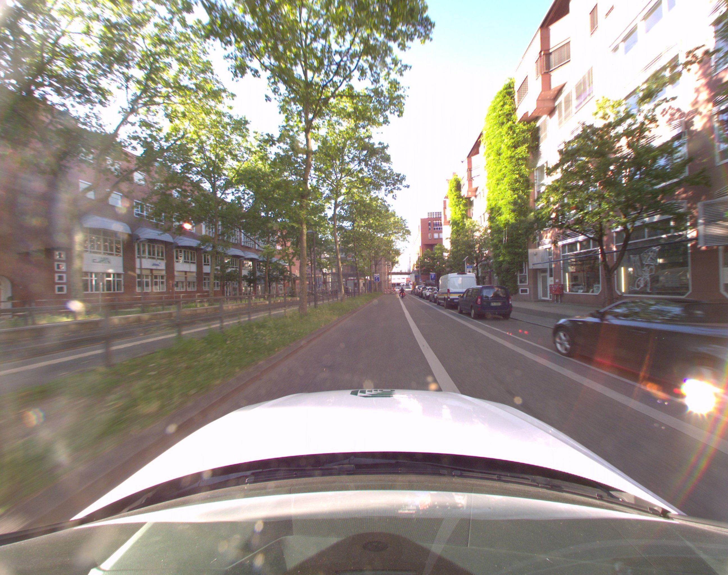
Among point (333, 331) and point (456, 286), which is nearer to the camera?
point (333, 331)

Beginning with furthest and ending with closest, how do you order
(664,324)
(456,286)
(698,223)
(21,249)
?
1. (21,249)
2. (456,286)
3. (698,223)
4. (664,324)

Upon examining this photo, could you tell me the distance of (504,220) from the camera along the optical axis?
80.9 ft

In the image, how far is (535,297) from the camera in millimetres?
23742

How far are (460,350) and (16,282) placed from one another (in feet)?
111

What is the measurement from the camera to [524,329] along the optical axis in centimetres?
948

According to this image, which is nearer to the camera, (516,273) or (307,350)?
(307,350)

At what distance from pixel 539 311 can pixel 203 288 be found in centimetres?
4495

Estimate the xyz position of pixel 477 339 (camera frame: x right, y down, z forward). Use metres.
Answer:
(3.11, 1.50, 7.82)

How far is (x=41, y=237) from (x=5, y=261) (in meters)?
2.74

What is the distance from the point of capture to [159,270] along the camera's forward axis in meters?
34.7

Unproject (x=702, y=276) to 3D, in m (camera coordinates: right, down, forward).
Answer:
(13.78, -0.38, 11.26)

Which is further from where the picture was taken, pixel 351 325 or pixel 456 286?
pixel 456 286

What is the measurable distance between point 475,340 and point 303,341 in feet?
15.5

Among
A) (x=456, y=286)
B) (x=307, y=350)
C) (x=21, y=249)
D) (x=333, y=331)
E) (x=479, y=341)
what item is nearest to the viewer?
(x=307, y=350)

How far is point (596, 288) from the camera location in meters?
17.4

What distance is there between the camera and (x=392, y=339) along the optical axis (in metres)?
7.90

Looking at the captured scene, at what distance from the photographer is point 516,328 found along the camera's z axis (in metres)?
9.70

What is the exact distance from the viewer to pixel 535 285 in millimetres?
23749

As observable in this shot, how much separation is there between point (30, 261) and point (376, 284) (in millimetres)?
49809

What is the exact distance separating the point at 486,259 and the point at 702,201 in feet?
70.5

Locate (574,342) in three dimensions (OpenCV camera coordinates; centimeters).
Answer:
(429, 116, 568)

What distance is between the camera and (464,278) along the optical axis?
725 inches
